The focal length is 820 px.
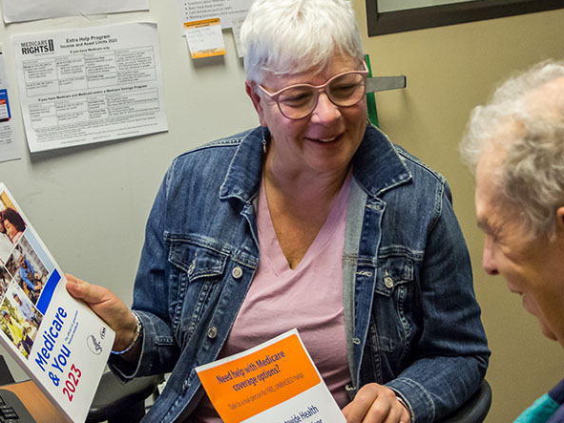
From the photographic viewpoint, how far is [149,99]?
6.55ft

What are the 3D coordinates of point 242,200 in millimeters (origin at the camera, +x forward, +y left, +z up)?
(1517, 72, 19)

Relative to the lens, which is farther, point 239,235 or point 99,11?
point 99,11

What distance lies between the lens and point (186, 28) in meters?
2.00

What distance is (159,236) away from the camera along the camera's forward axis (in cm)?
157

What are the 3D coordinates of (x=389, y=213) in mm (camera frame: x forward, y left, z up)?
(1461, -193, -3)

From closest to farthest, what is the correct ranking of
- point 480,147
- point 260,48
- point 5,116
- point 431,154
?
point 480,147
point 260,48
point 5,116
point 431,154

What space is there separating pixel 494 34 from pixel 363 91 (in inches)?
38.9

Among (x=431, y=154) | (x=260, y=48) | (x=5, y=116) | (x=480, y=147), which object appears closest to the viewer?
(x=480, y=147)

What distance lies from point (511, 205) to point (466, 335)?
2.19 ft

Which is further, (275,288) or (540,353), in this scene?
(540,353)

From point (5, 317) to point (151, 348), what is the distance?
0.44 meters

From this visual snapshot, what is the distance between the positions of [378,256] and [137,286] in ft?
1.55

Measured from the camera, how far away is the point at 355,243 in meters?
1.45

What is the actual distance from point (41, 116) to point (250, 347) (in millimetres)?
802

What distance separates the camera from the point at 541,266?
2.79 feet

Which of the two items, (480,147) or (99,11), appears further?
(99,11)

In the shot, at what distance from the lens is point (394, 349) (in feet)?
4.74

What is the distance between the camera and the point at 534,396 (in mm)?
2478

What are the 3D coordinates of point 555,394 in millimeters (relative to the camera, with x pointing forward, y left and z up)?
(850, -290, -194)

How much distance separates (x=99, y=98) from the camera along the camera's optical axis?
6.40ft

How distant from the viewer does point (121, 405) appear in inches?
57.7

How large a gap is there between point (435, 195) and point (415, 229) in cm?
8
